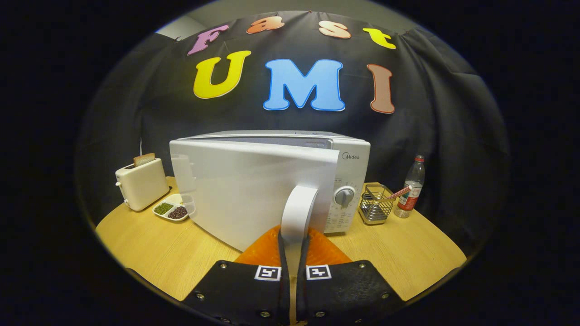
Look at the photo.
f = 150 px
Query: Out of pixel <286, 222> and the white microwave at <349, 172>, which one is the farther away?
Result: the white microwave at <349, 172>
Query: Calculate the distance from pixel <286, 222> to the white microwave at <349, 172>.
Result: Straight line: 17.4 centimeters.
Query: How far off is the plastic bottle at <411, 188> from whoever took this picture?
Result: Depth: 26.1 centimeters.
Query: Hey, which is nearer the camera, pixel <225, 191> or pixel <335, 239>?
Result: Pixel <225, 191> is in front.
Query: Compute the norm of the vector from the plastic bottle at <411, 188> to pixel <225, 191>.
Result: ~36.7 centimeters
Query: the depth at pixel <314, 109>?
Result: 55.5 centimeters.
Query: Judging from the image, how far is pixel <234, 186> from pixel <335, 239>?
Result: That's roughly 27.0 centimeters.
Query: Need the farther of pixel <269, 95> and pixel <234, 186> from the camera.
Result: Pixel <269, 95>, I'd say.
